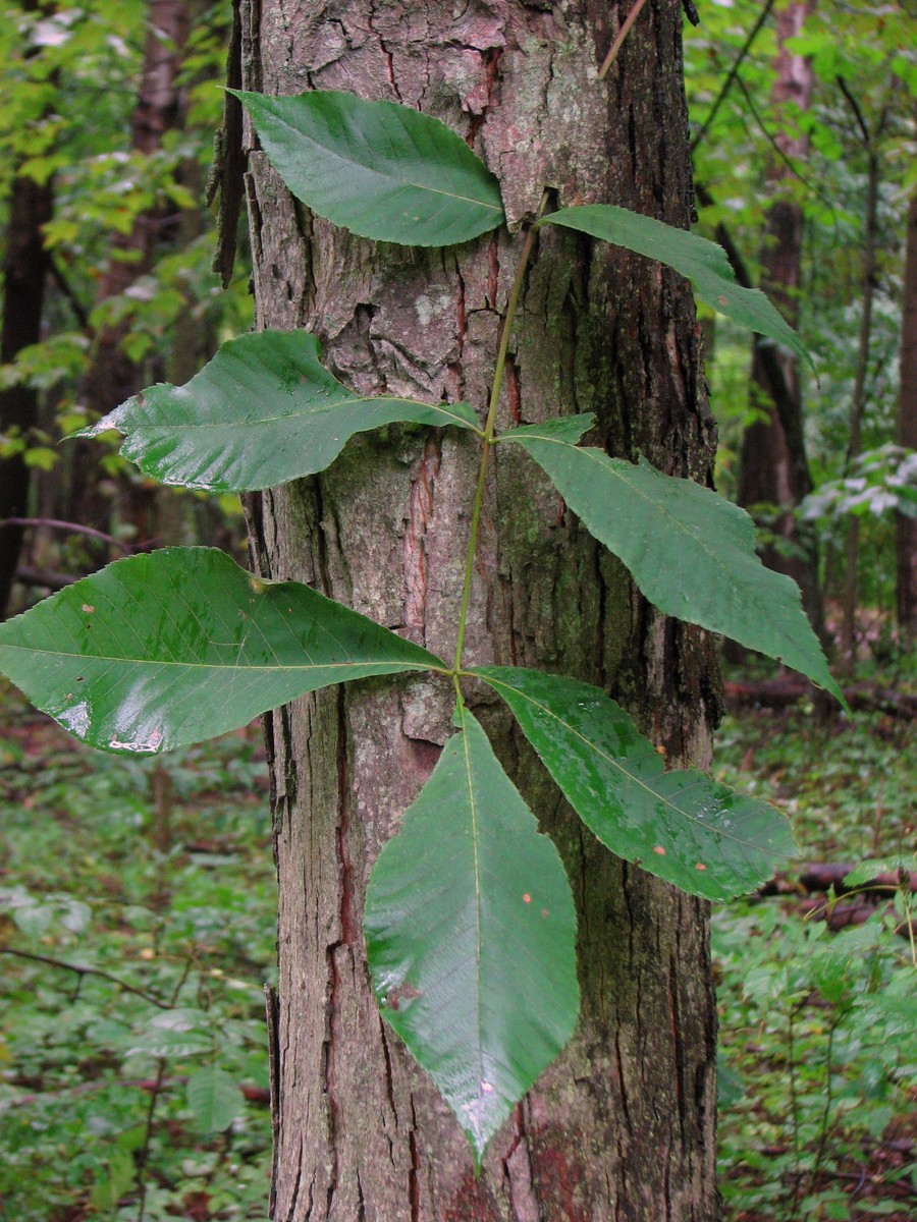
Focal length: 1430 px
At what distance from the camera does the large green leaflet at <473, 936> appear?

~559 millimeters

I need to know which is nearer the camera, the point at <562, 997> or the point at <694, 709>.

the point at <562, 997>

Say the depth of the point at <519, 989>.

~549 millimeters

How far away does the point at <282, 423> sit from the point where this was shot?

~652 millimeters

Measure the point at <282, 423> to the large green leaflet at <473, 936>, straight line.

~248 millimeters

